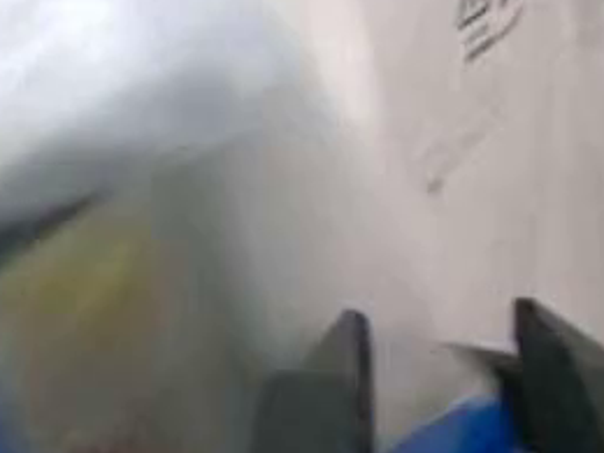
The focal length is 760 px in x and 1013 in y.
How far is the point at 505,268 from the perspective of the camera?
42.8 cm

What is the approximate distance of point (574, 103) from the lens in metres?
0.361

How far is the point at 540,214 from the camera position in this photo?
39.6 centimetres

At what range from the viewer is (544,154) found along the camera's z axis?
0.382 meters

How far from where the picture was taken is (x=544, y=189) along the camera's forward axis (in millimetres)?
389

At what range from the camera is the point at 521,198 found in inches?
15.75

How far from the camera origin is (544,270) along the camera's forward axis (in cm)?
40.5
